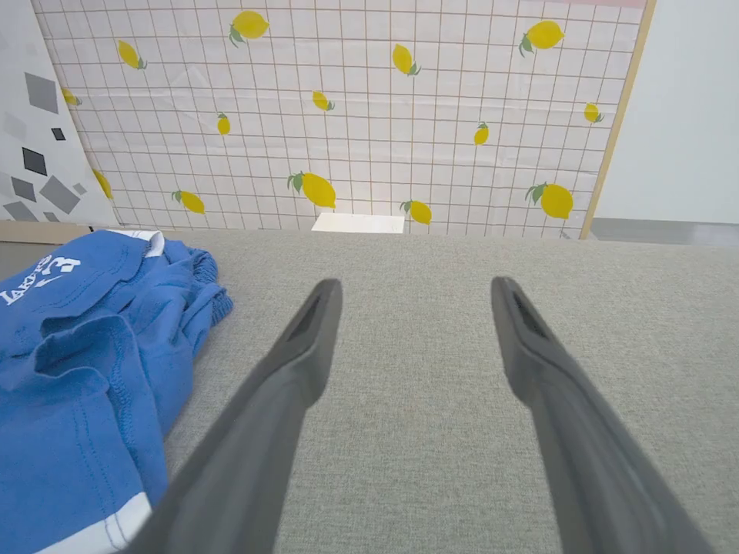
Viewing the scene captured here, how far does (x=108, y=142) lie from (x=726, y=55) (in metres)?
1.515

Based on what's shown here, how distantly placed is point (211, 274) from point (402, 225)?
0.618 m

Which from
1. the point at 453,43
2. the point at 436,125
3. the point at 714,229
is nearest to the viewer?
the point at 453,43

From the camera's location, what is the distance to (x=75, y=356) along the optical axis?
0.238 meters

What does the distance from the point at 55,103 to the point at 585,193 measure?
4.214 feet

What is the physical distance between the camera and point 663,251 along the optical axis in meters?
0.396

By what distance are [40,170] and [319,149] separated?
0.768 m

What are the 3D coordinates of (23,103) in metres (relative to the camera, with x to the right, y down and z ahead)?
(-0.831, -0.417, 0.914)

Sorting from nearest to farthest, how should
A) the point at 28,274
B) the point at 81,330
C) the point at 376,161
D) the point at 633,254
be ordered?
the point at 81,330
the point at 28,274
the point at 633,254
the point at 376,161

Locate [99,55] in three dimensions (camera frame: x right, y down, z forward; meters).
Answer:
(-0.592, -0.486, 0.829)

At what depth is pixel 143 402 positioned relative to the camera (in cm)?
21.8

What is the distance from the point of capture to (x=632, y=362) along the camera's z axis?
0.258 metres

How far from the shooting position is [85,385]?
0.723 ft

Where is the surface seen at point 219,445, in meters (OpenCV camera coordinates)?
(-0.025, 0.028, 0.065)

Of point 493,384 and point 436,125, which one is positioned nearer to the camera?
point 493,384

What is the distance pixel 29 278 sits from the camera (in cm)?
32.6

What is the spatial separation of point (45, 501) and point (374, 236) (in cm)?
33.8

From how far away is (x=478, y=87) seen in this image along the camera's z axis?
0.763m

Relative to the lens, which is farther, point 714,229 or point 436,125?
point 714,229

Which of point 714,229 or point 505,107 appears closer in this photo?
point 505,107

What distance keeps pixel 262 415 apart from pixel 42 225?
143.8 centimetres

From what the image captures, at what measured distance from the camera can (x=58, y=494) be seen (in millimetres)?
188

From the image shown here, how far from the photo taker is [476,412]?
23.5 cm
